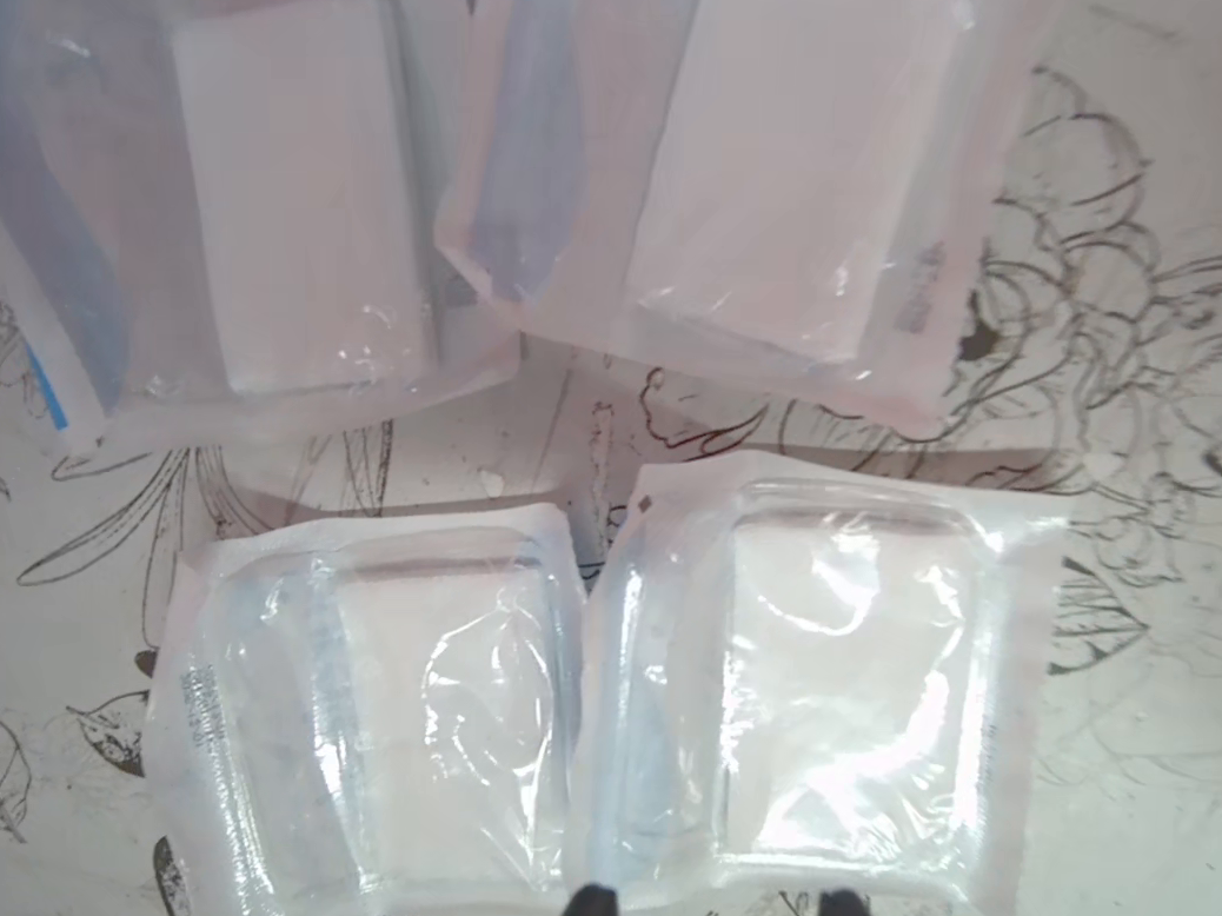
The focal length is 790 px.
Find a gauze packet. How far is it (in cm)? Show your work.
Location: (763, 21)
Edges: (473, 28), (1001, 164)
Size in pixels = √((1001 - 473)² + (164 - 28)²) = 545 px
Actual size ≈ 10.2 cm
Depth = focal length · actual size / size in pixels = 790 · 10.2 / 545 = 14.8 cm
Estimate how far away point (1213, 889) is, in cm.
18.1
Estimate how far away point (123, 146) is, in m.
0.17
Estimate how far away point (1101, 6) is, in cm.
15.2
